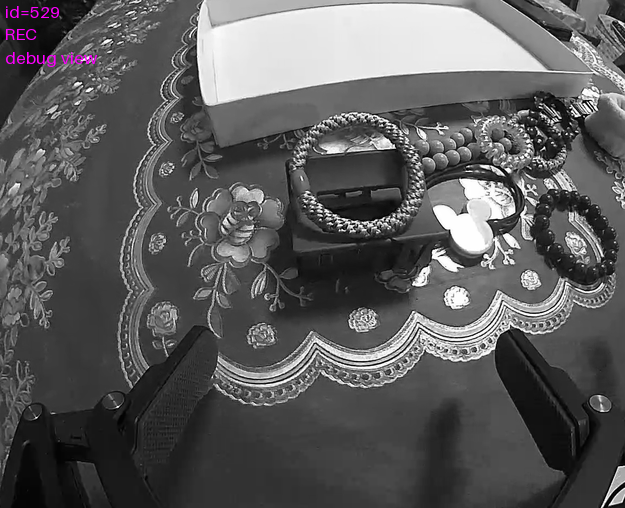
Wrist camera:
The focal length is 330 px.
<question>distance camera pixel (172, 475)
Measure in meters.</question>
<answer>0.113 m</answer>
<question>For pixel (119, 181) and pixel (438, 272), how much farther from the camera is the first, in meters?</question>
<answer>0.036 m</answer>
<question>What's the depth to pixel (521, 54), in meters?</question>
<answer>0.256 m</answer>
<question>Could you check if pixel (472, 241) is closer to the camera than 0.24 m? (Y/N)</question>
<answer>Y</answer>
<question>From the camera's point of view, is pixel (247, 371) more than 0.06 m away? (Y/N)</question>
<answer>Y</answer>
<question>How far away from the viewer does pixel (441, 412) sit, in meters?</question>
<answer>0.122 m</answer>
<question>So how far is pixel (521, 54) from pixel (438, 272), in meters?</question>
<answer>0.291 m</answer>
